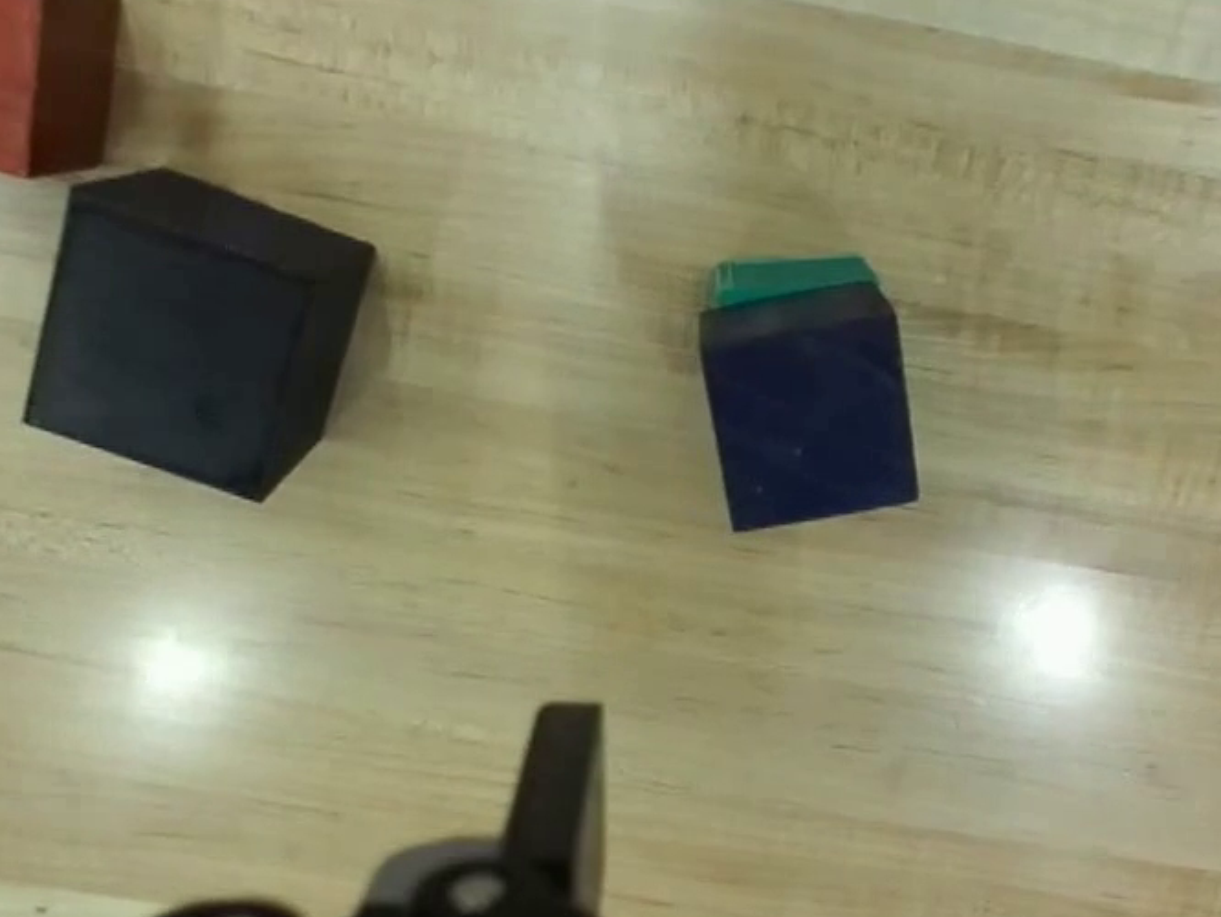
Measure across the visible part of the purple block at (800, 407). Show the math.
Actual size: about 4.8 cm
Opposite edges: (713, 422), (905, 390)
Apparent size = sqrt((905 - 713)^2 + (422 - 390)^2) = 195 px
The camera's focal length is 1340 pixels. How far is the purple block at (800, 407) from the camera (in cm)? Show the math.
Distance = focal length * actual size / apparent size = 1340 * 4.8 / 195 = 33.0 cm
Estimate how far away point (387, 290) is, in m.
0.418
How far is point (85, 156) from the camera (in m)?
0.391
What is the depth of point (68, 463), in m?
0.437
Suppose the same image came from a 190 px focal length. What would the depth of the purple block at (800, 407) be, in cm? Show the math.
Distance = focal length * actual size / apparent size = 190 * 4.8 / 195 = 4.7 cm
